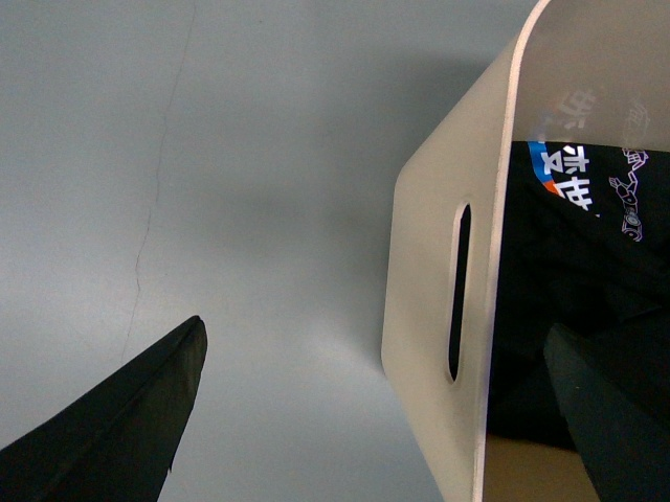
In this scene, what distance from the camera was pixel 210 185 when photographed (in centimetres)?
35.6

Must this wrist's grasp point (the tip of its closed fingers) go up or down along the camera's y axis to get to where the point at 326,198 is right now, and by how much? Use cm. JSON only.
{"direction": "up", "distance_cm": 7.0}

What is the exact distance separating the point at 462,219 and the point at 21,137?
36.6cm

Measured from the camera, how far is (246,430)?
35.5 cm

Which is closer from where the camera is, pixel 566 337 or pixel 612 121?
pixel 566 337

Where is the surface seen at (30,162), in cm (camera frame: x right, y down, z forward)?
(-25.5, -7.9, 34.7)

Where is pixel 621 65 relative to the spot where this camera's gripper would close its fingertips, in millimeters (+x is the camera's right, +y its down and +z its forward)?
(146, -123, 123)

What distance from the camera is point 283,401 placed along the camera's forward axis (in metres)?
0.357

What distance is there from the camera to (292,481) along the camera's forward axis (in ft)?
1.170

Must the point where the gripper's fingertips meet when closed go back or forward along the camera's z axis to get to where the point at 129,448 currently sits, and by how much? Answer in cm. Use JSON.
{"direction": "back", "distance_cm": 3.1}

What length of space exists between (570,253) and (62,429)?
35.3 cm

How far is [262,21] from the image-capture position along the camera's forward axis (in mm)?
363

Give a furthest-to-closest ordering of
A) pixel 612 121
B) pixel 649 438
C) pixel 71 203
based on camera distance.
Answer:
pixel 71 203
pixel 612 121
pixel 649 438

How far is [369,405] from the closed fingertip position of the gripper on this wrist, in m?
0.283

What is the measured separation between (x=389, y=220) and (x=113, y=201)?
23.6cm

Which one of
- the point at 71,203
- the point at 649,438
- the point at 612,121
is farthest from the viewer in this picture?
the point at 71,203

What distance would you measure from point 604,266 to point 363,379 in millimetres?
216

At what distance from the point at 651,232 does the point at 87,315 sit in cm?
47.0

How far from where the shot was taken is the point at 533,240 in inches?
13.11

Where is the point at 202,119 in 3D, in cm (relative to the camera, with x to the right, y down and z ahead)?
(-11.3, -11.8, 35.8)

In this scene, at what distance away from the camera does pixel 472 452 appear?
5.63 inches

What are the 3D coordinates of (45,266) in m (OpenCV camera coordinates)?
(-0.242, 0.008, 0.346)

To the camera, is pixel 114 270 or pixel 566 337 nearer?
pixel 566 337

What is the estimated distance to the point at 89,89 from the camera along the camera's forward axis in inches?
13.84

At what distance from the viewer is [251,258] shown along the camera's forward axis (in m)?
0.357

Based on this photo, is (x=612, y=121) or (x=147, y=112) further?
(x=147, y=112)

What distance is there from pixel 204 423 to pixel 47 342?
0.146 m
